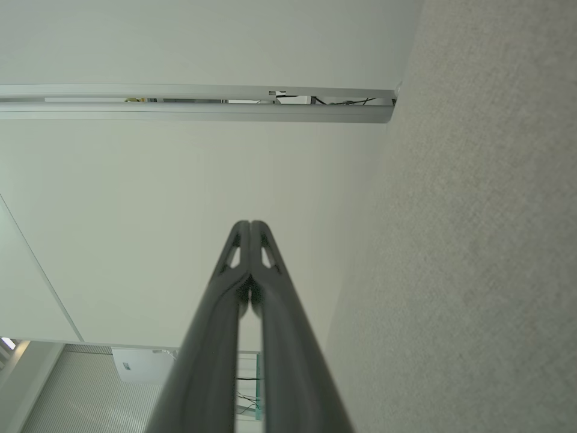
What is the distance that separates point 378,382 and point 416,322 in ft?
0.429

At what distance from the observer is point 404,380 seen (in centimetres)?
29.3

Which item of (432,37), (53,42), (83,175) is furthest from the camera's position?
(83,175)

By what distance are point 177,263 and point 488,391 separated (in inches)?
34.35

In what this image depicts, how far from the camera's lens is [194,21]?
0.539 metres

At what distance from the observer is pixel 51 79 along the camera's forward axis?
0.582 m

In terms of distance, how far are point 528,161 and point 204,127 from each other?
621 millimetres

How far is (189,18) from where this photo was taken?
0.536 meters

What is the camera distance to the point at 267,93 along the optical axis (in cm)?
63.2

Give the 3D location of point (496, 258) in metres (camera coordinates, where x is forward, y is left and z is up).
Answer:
(0.188, -0.124, -0.025)

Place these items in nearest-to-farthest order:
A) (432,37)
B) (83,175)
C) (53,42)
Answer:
(432,37), (53,42), (83,175)

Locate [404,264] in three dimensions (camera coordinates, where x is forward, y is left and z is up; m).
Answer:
(0.302, -0.113, -0.047)

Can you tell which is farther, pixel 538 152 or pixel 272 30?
pixel 272 30

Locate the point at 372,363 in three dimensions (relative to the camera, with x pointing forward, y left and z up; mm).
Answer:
(378, -103, -182)

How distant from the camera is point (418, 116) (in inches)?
11.54

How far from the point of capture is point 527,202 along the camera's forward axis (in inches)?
6.60

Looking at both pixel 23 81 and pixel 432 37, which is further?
pixel 23 81

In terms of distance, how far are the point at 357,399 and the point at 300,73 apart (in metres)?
0.588

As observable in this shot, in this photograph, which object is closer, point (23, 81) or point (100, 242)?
point (23, 81)

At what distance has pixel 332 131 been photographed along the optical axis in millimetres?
688

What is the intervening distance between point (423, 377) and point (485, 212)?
15.4 cm

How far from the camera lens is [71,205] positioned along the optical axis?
0.754 m

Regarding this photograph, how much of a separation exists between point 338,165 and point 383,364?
19.30 inches
